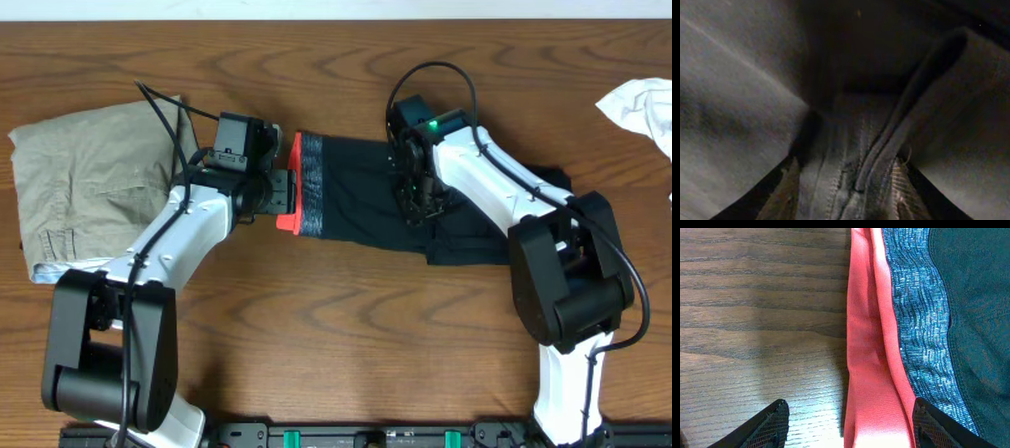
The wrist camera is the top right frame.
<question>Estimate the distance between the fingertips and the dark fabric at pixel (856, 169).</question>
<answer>Close to 0.5 cm.</answer>
